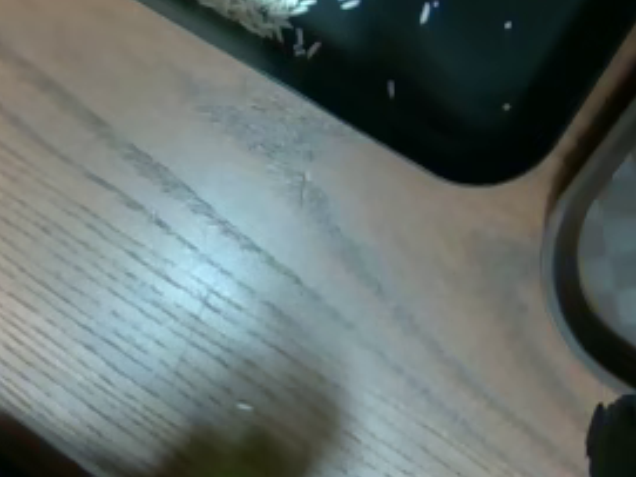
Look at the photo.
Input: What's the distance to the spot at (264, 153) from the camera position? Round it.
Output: 27 cm
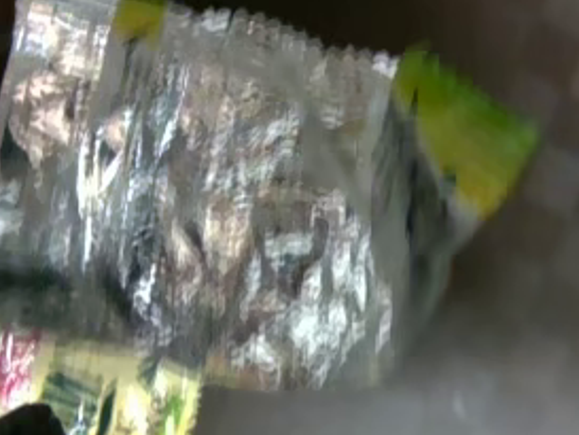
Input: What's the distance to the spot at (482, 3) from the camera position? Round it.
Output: 15 cm
